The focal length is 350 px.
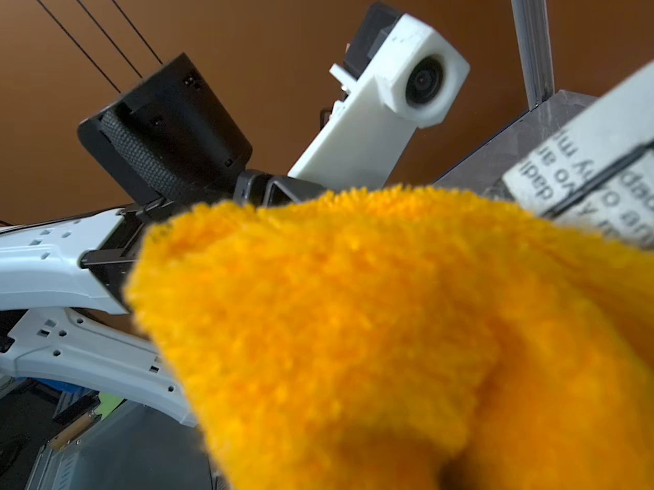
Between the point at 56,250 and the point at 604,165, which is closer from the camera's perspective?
the point at 604,165

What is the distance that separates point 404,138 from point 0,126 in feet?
2.017

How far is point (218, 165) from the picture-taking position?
201mm

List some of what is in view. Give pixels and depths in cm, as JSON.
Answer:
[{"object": "cloth", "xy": [416, 338], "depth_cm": 4.6}]

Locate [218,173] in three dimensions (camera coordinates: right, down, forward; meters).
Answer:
(-0.059, -0.038, 0.203)

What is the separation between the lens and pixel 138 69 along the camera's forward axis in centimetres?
53.7

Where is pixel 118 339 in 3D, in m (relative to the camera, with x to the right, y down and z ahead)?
(-0.219, 0.094, 0.400)

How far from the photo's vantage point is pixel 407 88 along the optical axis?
0.480 feet

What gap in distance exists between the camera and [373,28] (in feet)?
0.499

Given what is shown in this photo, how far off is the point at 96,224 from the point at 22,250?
4.9 cm

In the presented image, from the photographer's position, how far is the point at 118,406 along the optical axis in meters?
0.785

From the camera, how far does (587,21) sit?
566 millimetres

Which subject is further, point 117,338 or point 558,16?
point 558,16

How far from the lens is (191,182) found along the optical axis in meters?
0.197

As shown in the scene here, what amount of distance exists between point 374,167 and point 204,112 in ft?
0.313

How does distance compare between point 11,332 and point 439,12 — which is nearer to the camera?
point 11,332

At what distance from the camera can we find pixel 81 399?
2.903ft

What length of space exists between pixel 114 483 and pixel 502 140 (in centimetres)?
93.1
